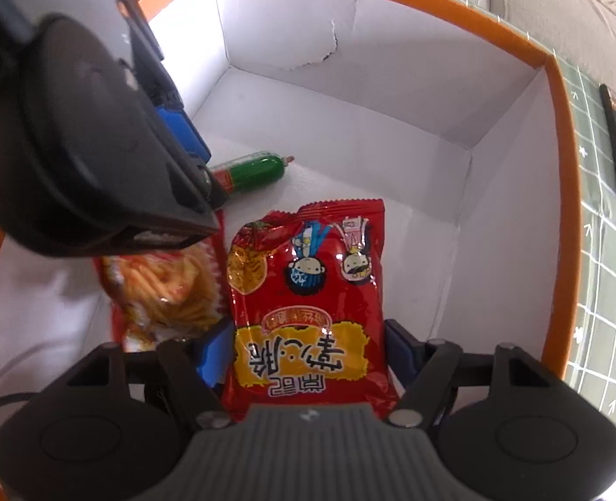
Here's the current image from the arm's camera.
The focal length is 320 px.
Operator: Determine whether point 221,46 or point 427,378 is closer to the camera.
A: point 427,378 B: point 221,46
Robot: A
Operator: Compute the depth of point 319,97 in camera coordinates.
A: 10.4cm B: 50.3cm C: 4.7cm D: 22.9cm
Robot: D
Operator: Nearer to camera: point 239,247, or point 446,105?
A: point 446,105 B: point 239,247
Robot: B
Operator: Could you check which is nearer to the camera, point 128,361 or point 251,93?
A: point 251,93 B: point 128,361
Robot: B
